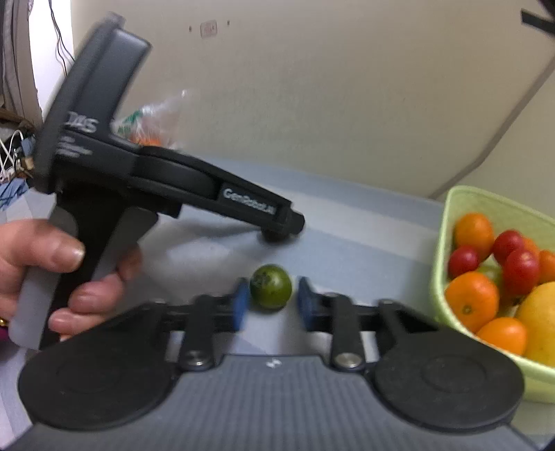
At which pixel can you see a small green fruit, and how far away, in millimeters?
[271, 287], 141 millimeters

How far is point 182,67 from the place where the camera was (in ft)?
1.136

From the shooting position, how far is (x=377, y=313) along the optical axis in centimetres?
8.3

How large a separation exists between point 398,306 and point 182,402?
76 mm

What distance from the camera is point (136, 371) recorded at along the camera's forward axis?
0.047 m

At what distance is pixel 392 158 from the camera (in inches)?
10.99

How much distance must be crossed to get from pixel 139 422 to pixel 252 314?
120 millimetres

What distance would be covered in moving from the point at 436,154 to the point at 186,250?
0.933 ft

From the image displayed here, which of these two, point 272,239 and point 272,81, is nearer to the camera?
point 272,239

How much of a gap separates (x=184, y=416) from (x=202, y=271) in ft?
0.502

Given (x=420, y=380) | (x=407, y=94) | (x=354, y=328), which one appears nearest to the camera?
(x=420, y=380)

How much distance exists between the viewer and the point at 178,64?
1.134 feet

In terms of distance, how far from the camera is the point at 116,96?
0.081 m

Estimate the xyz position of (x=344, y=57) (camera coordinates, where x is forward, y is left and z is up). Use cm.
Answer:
(23.9, -8.1, 18.8)

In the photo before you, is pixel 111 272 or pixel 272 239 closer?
pixel 111 272

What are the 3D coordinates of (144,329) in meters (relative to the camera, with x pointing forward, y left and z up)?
(0.066, 0.039, -0.032)

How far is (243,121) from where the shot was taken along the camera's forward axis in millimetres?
355

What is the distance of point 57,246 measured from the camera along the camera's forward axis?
0.271 feet
